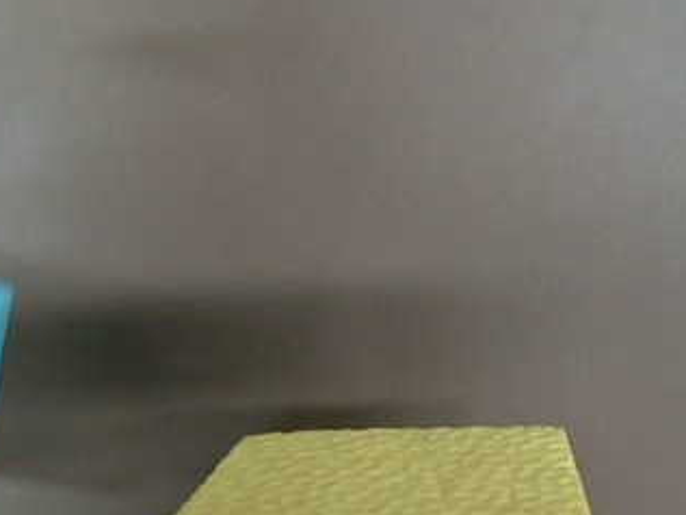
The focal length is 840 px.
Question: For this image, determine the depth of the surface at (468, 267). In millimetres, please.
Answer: Roughly 231 mm.

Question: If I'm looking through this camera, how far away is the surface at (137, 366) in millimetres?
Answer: Close to 252 mm.

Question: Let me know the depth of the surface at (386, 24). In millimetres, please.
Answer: Estimated at 230 mm.

